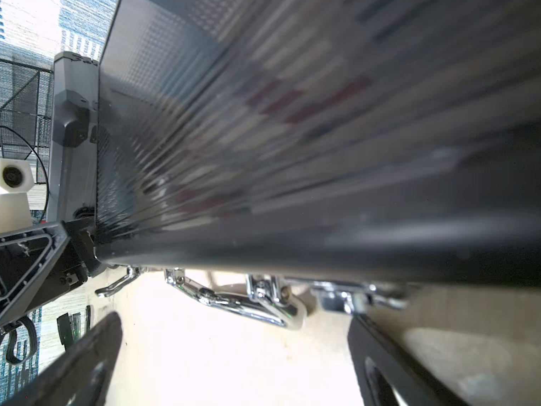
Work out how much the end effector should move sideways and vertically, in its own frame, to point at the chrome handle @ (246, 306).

It's 5 mm right and 34 mm down.

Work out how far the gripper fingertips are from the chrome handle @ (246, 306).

Looks like 50 mm.

